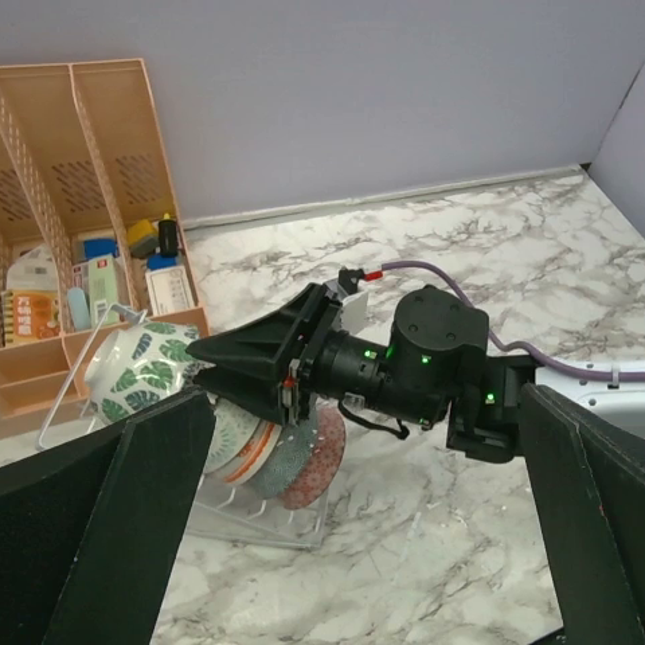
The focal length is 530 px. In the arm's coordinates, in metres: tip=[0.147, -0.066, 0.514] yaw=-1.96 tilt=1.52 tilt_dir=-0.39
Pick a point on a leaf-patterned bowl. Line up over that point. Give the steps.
Leaf-patterned bowl: pixel (139, 366)
Going straight down, the gripper lands at: (312, 635)
Offset right in the image ~ -0.160 m
Offset up in the image ~ 0.158 m
Image right, in the arm's axes = (cos(yaw), sin(yaw)) = (cos(-1.96), sin(-1.96)) = (-0.379, -0.925)
Image up, in the arm's axes = (-sin(yaw), cos(yaw)) = (0.925, -0.379)
Move = offset right * image right + offset up * image up = -0.160 * (-0.379, -0.925) + 0.158 * (0.925, -0.379) = (0.207, 0.088) m
New position = tip + move = (0.147, -0.066) + (0.207, 0.088) = (0.354, 0.022) m
Distance to move = sqrt(0.207**2 + 0.088**2) = 0.225 m
Lined up to begin with (within 0.02 m)? 0.225 >= 0.02, so no
